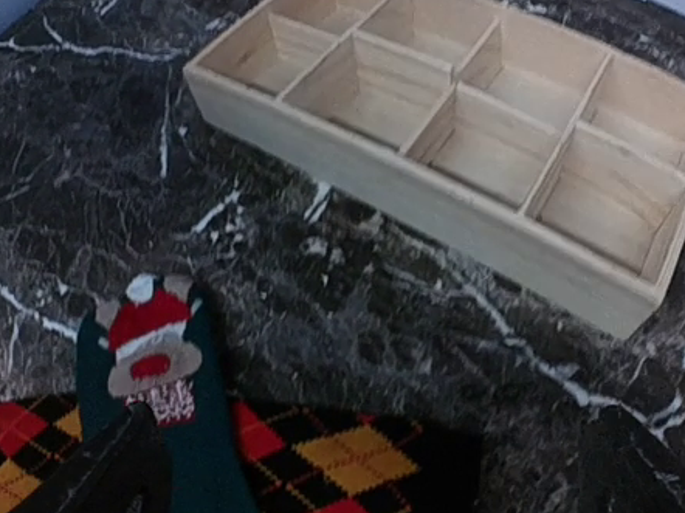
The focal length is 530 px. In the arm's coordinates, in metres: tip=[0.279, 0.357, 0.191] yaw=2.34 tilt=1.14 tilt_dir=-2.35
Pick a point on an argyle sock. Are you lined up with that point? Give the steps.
Argyle sock: at (423, 506)
Where the gripper would land, going straight down: (390, 504)
Gap right in the image ≈ 0.016 m
Gap up in the image ≈ -0.002 m
Image right, in the arm's axes = (cos(yaw), sin(yaw)) = (cos(2.34), sin(2.34)) = (-0.696, 0.718)
Image up, in the arm's axes = (-sin(yaw), cos(yaw)) = (-0.718, -0.696)
Move = gap right × image right + gap up × image up = 0.016 × (-0.696, 0.718) + (-0.002) × (-0.718, -0.696) = (-0.010, 0.013) m
New position = tip + move = (0.279, 0.357) + (-0.010, 0.013) = (0.269, 0.370) m
Distance to move = √((-0.010)² + 0.013²) = 0.016 m
Lined up (within 0.02 m)? 0.016 < 0.02, so yes
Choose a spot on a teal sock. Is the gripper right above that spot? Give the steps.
Teal sock: at (144, 344)
Where the gripper would land, going straight down: (390, 504)
Gap right in the image ≈ -0.130 m
Gap up in the image ≈ 0.076 m
Image right, in the arm's axes = (cos(yaw), sin(yaw)) = (cos(2.34), sin(2.34)) = (-0.696, 0.718)
Image up, in the arm's axes = (-sin(yaw), cos(yaw)) = (-0.718, -0.696)
Move = gap right × image right + gap up × image up = -0.130 × (-0.696, 0.718) + 0.076 × (-0.718, -0.696) = (0.036, -0.146) m
New position = tip + move = (0.279, 0.357) + (0.036, -0.146) = (0.315, 0.211) m
Distance to move = √(0.036² + (-0.146)²) = 0.150 m
Lined up (within 0.02 m)? 0.150 ≥ 0.02, so no
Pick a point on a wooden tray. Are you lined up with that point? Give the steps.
Wooden tray: at (510, 135)
Where the gripper would land, going straight down: (390, 504)
Gap right in the image ≈ 0.077 m
Gap up in the image ≈ 0.204 m
Image right, in the arm's axes = (cos(yaw), sin(yaw)) = (cos(2.34), sin(2.34)) = (-0.696, 0.718)
Image up, in the arm's axes = (-sin(yaw), cos(yaw)) = (-0.718, -0.696)
Move = gap right × image right + gap up × image up = 0.077 × (-0.696, 0.718) + 0.204 × (-0.718, -0.696) = (-0.200, -0.087) m
New position = tip + move = (0.279, 0.357) + (-0.200, -0.087) = (0.079, 0.270) m
Distance to move = √((-0.200)² + (-0.087)²) = 0.218 m
Lined up (within 0.02 m)? 0.218 ≥ 0.02, so no
